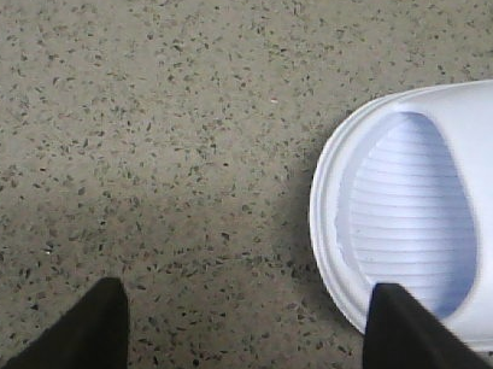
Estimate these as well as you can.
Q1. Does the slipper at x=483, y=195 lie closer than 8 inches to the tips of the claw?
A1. yes

